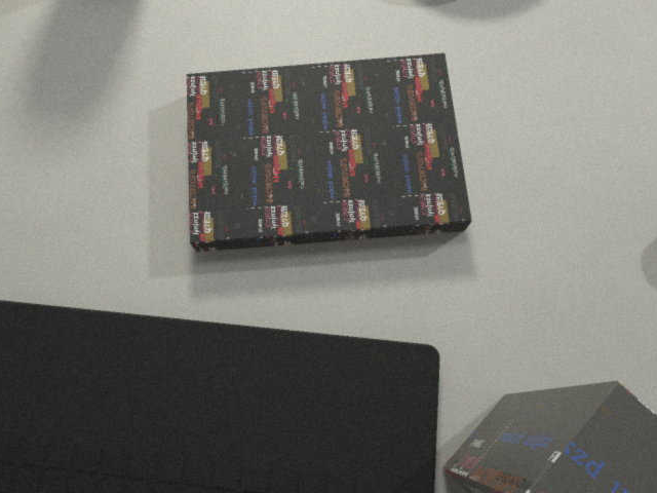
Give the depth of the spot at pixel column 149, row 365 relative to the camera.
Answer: ~41.2 centimetres
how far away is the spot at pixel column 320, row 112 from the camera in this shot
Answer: ~45.5 centimetres
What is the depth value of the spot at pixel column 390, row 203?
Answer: ~43.5 centimetres
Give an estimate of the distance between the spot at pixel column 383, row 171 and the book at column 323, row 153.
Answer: ~4.6 centimetres
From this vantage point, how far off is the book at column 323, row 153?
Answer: ~44.6 centimetres
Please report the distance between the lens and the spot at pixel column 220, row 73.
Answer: ~46.3 centimetres
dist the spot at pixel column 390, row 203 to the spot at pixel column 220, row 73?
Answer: ~17.0 centimetres
